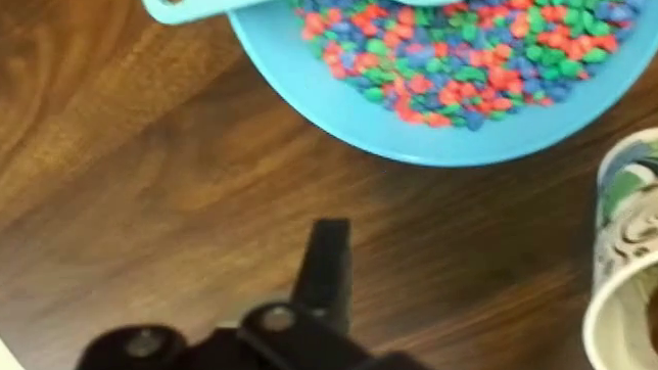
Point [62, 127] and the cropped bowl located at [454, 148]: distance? approx 23.1 cm
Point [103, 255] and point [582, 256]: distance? approx 29.6 cm
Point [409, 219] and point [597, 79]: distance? approx 15.8 cm
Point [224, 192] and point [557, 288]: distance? approx 20.2 cm
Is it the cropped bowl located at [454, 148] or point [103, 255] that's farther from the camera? Probably point [103, 255].
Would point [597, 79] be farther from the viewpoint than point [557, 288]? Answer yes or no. no
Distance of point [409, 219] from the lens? 42.5 cm.
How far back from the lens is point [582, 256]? It's 41.4 cm away.
